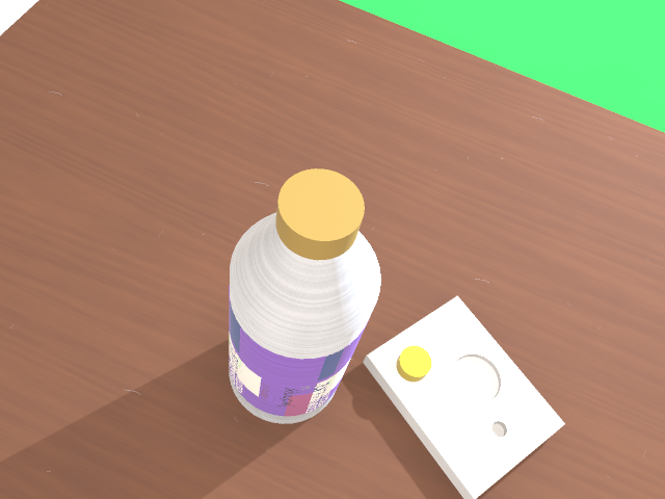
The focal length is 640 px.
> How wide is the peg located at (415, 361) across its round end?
18 mm
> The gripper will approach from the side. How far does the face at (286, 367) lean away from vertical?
0°
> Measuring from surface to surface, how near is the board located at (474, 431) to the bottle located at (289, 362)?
14 mm
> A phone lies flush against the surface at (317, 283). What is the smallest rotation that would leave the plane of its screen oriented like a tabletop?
61°
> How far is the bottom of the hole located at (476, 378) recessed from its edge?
4 mm
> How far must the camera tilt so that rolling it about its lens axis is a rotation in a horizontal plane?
31°
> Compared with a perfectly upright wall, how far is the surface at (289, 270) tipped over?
29°
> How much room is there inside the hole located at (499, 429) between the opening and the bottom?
4 mm
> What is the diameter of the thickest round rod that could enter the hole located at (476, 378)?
29 mm
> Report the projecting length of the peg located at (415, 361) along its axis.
8 mm
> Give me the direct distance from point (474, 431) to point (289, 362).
134 mm
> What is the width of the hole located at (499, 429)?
9 mm
